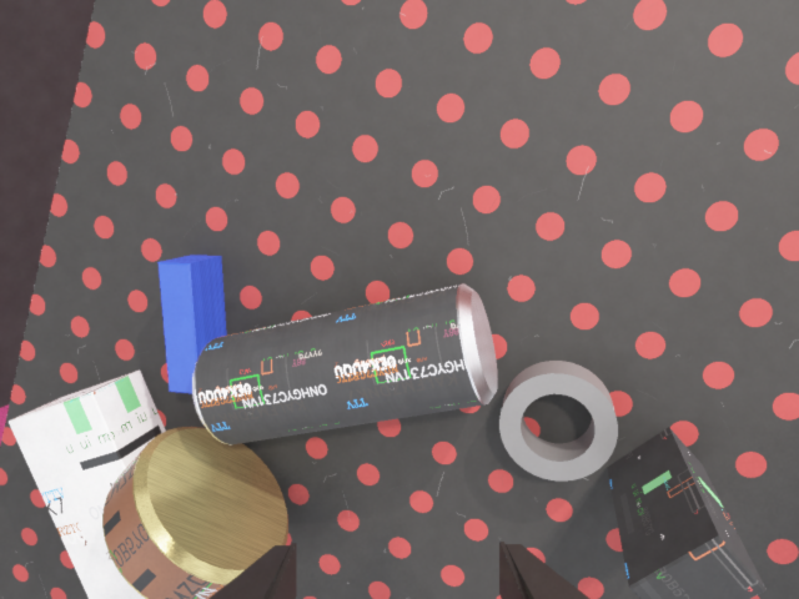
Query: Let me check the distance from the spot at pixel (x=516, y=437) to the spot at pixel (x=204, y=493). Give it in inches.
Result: 5.8 inches
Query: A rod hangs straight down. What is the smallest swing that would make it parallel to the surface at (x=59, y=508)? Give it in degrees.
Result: 90 deg
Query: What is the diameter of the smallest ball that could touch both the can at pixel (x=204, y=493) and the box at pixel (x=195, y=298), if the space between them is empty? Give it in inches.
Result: 0.7 inches
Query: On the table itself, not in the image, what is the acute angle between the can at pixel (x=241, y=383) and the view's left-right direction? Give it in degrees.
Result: 15 deg
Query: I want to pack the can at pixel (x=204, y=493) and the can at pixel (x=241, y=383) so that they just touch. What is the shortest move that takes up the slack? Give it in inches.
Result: 0.7 inches
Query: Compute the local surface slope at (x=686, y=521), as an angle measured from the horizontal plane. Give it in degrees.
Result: 90 deg
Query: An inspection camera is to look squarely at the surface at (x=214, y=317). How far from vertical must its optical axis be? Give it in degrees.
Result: 90 deg
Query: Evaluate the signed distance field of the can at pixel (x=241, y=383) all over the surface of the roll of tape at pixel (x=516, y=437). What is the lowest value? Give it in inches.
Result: 0.3 inches
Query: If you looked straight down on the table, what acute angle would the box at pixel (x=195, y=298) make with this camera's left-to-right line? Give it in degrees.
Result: 90 deg
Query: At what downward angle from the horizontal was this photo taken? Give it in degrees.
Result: 72 deg
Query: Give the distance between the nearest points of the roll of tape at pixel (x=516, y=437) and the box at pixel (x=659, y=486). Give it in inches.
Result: 0.4 inches
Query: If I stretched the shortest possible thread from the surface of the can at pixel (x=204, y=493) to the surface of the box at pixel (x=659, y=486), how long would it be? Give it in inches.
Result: 6.2 inches
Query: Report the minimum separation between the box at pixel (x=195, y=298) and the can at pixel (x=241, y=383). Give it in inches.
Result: 0.2 inches
